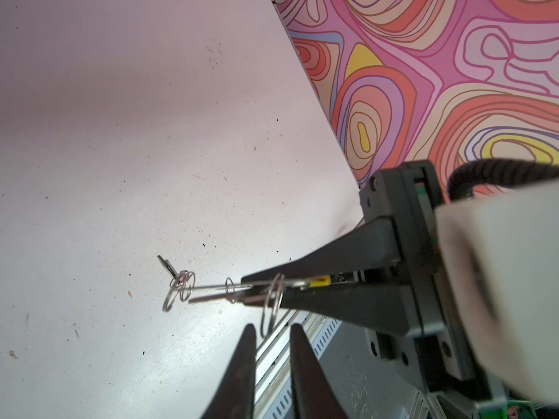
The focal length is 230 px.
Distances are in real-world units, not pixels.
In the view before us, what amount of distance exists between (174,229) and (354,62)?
0.66 meters

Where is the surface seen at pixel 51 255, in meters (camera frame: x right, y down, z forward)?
(-0.299, 0.056, 0.300)

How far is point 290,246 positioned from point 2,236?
0.46m

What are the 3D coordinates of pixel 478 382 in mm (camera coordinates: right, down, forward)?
(80, 66, 98)

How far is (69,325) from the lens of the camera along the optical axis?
29.9 cm

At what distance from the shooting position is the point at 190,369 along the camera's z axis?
1.230ft

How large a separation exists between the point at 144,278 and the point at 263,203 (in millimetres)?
266

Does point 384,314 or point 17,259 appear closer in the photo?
point 384,314

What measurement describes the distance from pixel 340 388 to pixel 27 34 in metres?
0.84

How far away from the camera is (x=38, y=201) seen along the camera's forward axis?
30.1cm

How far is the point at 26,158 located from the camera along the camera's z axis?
0.991ft

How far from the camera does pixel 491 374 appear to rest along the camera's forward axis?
96mm

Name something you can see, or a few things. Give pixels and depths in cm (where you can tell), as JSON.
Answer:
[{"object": "keyring", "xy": [212, 287]}, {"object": "bigger split ring", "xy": [272, 304]}, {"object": "yellow segment", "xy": [320, 281]}, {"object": "grey key blade", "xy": [165, 262], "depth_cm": 37.4}]

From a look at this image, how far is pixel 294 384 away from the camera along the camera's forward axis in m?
0.07

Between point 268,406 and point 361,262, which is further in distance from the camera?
point 268,406

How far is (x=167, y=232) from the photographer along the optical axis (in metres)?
0.39

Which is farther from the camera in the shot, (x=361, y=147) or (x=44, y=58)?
(x=361, y=147)

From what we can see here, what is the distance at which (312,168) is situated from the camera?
2.143 feet
